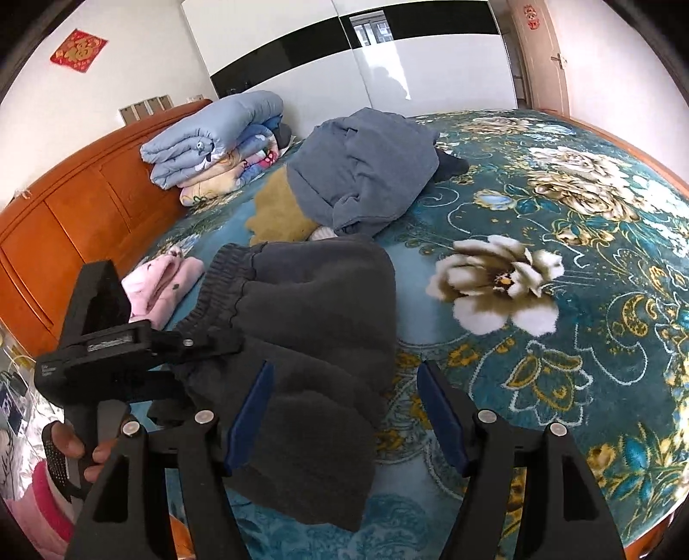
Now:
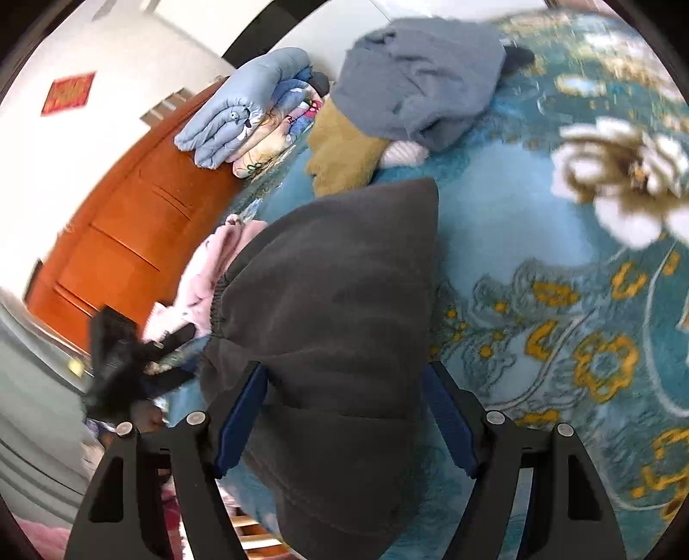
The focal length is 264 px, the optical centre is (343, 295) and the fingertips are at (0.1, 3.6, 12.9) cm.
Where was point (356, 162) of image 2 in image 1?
[290, 234]
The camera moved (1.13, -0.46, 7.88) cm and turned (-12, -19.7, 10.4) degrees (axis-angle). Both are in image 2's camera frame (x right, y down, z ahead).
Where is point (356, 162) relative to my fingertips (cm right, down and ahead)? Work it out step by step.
Match in image 1: (290, 234)
Lens distortion: too large to triangulate
Depth ≈ 29.6 cm
Right of the camera ≈ 1.7 cm
Down from the camera ≈ -16.4 cm
Offset = (right, down, depth) − fingertips = (1.7, -16.4, 29.6) − (0.1, 3.6, 12.9) = (1.6, -20.0, 16.7) cm
Is that point where the fingertips would close? no
